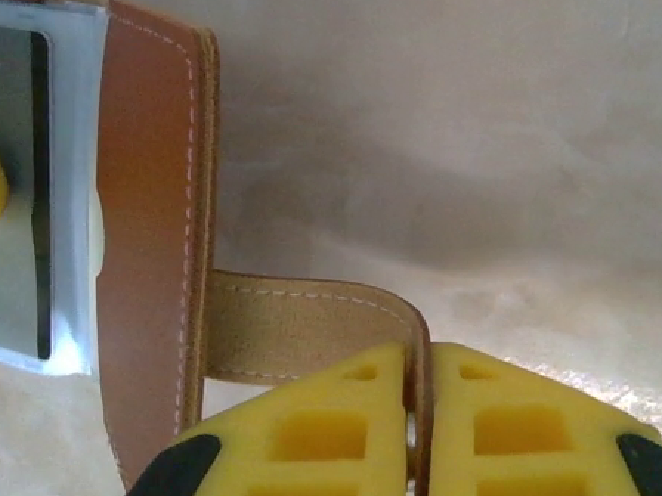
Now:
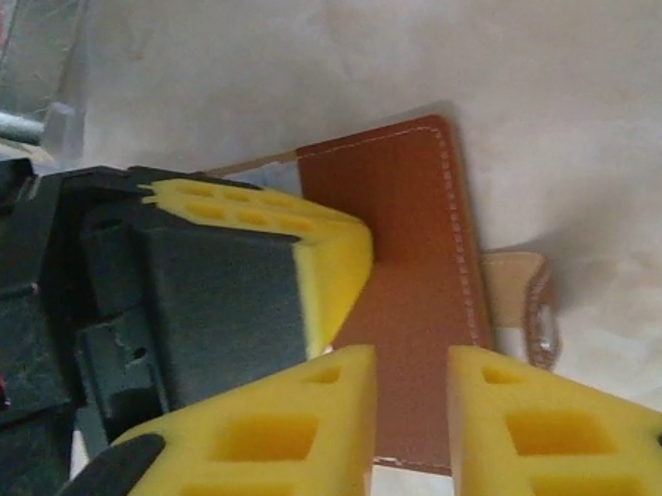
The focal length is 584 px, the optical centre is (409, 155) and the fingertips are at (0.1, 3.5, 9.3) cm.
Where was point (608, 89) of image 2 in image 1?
[494, 82]
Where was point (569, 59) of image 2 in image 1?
[449, 41]
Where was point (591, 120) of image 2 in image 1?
[472, 121]
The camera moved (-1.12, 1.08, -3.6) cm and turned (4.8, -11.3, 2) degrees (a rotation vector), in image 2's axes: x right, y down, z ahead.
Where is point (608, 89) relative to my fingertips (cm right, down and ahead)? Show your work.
In image 1: (494, 82)
Lens distortion: small
Without the rotation = (494, 82) rotated by (-4.8, 11.3, -2) degrees = (614, 124)
Shift in y = 124 − 89 = 35 px
Pixels from centre = 124 − 155 = -31 px
Depth = (focal length × move down − pixels from centre × move ahead) ÷ shift = (584 × 1.08 − (-31) × (-3.6)) ÷ 35 = (630.72 − 111.6) ÷ 35 = 519.12 ÷ 35 = 14.8 cm
Right of the camera = (x − centre x) × depth ÷ focal length = (608 − 409) × 14.8 ÷ 584 = 5.0 cm
Down from the camera = (y − centre y) × depth ÷ focal length = (89 − 155) × 14.8 ÷ 584 = -1.7 cm
Offset = (right, down, depth) − fingertips = (5.0, -1.7, 14.8) − (0.1, 3.5, 9.3) = (4.9, -5.2, 5.5) cm
Is that point where the fingertips would close? no
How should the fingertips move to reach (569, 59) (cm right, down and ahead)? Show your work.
In image 1: (449, 41)
Lens distortion: small
Without the rotation = (449, 41) rotated by (-4.8, 11.3, -2) degrees = (563, 85)
Shift in y = 85 − 59 = 26 px
Pixels from centre = 85 − 155 = -70 px
Depth = (focal length × move down − pixels from centre × move ahead) ÷ shift = (584 × 1.08 − (-70) × (-3.6)) ÷ 26 = (630.72 − 252) ÷ 26 = 378.72 ÷ 26 = 14.6 cm
Right of the camera = (x − centre x) × depth ÷ focal length = (569 − 409) × 14.6 ÷ 584 = 4.0 cm
Down from the camera = (y − centre y) × depth ÷ focal length = (59 − 155) × 14.6 ÷ 584 = -2.4 cm
Offset = (right, down, depth) − fingertips = (4.0, -2.4, 14.6) − (0.1, 3.5, 9.3) = (3.9, -5.9, 5.3) cm
Is that point where the fingertips would close? no
